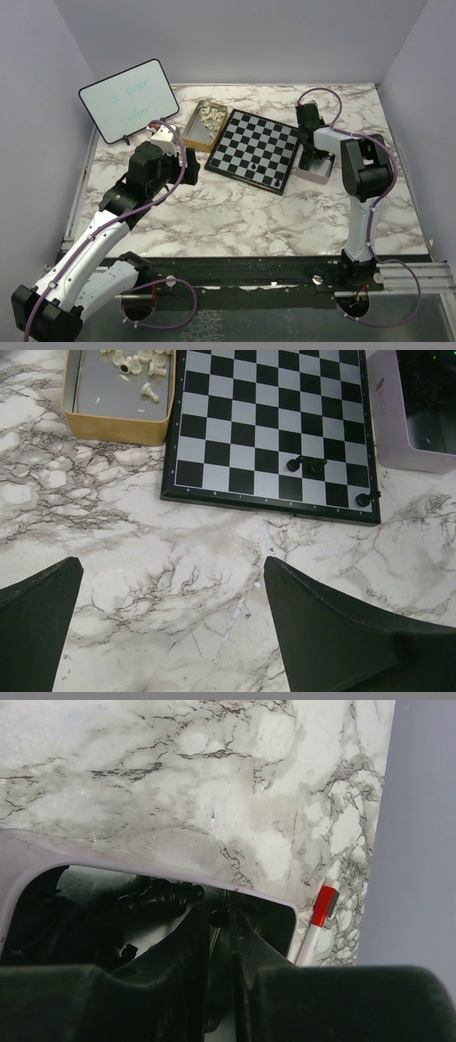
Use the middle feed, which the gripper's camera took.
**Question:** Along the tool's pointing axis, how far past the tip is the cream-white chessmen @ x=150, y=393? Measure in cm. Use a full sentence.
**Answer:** Measured along the approach axis, the fingertips are short of the cream-white chessmen @ x=150, y=393 by 29.4 cm.

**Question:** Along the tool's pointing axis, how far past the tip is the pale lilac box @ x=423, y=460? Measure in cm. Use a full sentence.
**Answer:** Measured along the approach axis, the fingertips are short of the pale lilac box @ x=423, y=460 by 24.3 cm.

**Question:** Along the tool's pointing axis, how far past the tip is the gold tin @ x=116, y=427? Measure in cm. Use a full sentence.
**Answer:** Measured along the approach axis, the fingertips are short of the gold tin @ x=116, y=427 by 22.4 cm.

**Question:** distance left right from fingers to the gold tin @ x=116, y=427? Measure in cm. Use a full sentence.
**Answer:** The lateral shift required before the jaws line up with the gold tin @ x=116, y=427 is 6.9 cm left.

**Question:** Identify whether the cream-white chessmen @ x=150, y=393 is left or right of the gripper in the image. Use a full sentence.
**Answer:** To center on the cream-white chessmen @ x=150, y=393, the arm must translate left.

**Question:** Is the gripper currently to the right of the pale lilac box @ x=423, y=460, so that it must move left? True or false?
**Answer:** false

